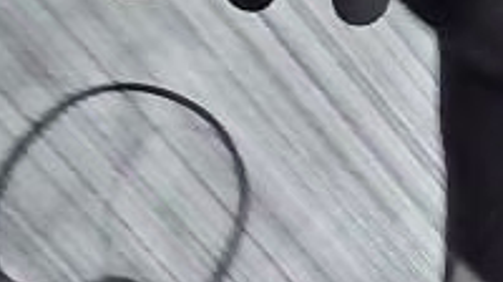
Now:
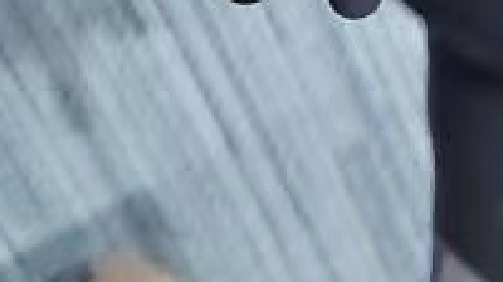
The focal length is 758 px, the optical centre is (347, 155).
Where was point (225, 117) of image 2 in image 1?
hidden
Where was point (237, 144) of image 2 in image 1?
out of view
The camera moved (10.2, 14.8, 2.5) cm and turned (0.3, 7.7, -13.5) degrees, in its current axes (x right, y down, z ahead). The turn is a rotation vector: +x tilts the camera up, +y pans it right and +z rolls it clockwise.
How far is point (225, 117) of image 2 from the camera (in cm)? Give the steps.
Same point in image 1: hidden, so can't triangulate
Depth ≈ 61.7 cm
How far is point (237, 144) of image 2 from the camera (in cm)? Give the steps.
Same point in image 1: out of view, so can't triangulate
Depth ≈ 62.1 cm
